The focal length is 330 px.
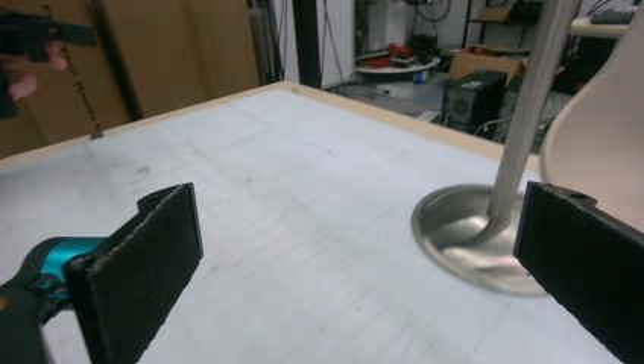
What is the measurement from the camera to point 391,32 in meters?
2.989

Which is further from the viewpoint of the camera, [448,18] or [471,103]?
[448,18]

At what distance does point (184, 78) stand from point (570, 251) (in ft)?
6.393

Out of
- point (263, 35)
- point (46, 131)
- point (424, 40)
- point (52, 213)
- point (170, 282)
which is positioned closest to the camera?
point (170, 282)

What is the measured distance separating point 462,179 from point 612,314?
336 millimetres

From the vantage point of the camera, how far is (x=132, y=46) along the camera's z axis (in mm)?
1545

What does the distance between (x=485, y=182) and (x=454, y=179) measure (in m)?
0.032

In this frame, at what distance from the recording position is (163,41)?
163.2cm

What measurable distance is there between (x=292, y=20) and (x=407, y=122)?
1.277 m

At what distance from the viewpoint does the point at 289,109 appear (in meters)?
0.608

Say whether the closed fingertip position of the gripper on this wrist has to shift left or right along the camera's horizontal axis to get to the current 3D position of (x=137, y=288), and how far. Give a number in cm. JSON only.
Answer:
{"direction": "left", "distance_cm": 4.4}

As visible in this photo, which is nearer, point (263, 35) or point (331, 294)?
point (331, 294)

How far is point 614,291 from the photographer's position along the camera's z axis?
0.202 feet

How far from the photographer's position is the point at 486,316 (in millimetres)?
232

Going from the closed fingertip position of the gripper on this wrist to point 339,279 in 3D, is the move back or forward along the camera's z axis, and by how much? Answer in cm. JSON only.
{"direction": "forward", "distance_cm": 15.4}

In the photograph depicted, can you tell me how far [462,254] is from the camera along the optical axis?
0.277 metres

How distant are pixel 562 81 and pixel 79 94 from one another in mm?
3087

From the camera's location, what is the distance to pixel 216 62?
1859mm

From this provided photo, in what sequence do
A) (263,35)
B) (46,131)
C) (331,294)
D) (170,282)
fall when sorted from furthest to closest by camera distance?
(263,35), (46,131), (331,294), (170,282)

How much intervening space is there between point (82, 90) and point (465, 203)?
1.620 m

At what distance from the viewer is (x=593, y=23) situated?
1.242 meters

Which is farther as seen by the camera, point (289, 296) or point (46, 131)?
point (46, 131)

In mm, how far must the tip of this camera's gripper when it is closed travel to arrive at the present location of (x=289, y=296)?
169

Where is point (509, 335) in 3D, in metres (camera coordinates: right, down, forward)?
(0.125, 0.103, 0.218)

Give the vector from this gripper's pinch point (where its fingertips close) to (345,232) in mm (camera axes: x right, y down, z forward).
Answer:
(14, 42, 202)

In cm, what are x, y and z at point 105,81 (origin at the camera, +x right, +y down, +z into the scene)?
(-99.9, -46.5, 151.5)

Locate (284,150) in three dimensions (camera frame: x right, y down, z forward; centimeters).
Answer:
(-5.2, -4.3, 46.9)
